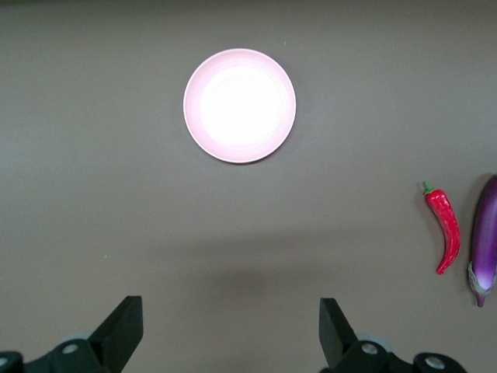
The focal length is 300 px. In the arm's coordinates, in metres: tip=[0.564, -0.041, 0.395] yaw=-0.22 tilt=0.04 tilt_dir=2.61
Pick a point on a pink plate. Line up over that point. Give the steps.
Pink plate: at (238, 106)
Spot straight below the gripper: (253, 206)
Offset right in the picture ≈ -0.024 m
Offset up in the picture ≈ 0.184 m
Picture right, in the arm's axes = (cos(yaw), sin(yaw)) = (cos(-0.22), sin(-0.22)) = (0.976, -0.218)
Picture up, in the arm's axes = (-sin(yaw), cos(yaw)) = (0.218, 0.976)
Move = offset right · picture right + offset up · picture up = -0.024 · (0.976, -0.218) + 0.184 · (0.218, 0.976) = (0.017, 0.185) m
New position = tip + move = (0.564, -0.041) + (0.017, 0.185) = (0.581, 0.144) m
Length of the move = √(0.017² + 0.185²) = 0.186 m
Lined up before moving (within 0.02 m)? 0.186 ≥ 0.02, so no
